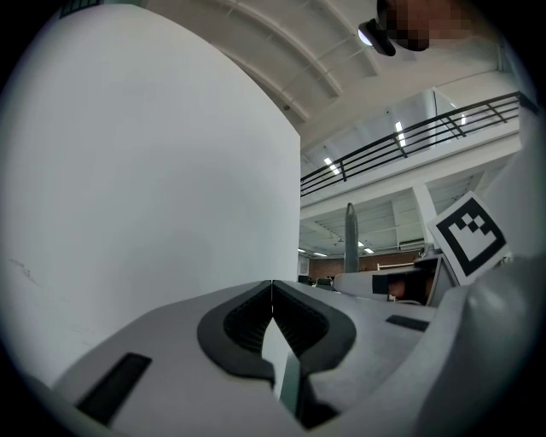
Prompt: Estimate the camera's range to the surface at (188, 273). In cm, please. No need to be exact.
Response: 21

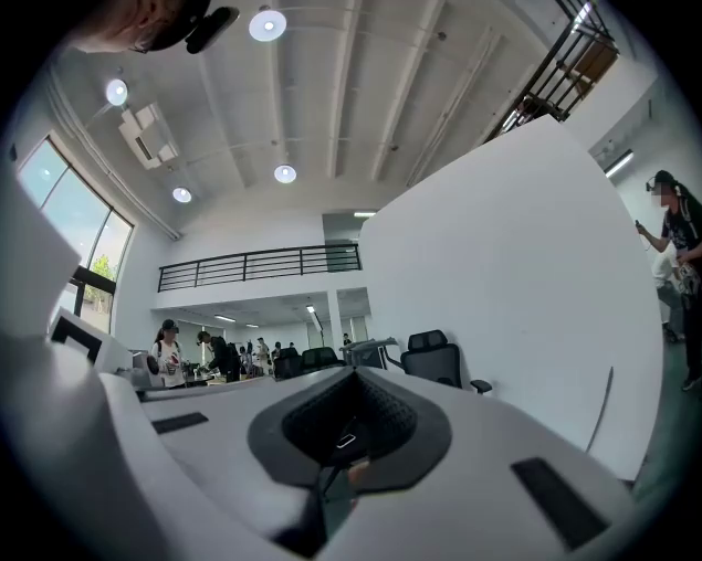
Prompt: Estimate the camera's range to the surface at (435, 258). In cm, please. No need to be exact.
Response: 132

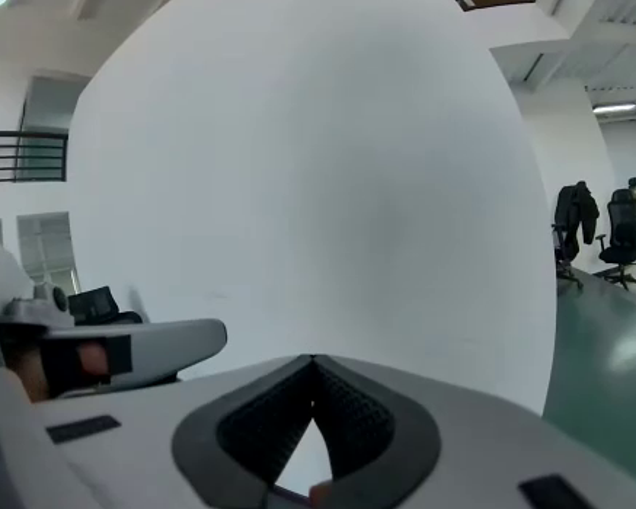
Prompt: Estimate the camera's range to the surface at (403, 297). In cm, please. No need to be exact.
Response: 35

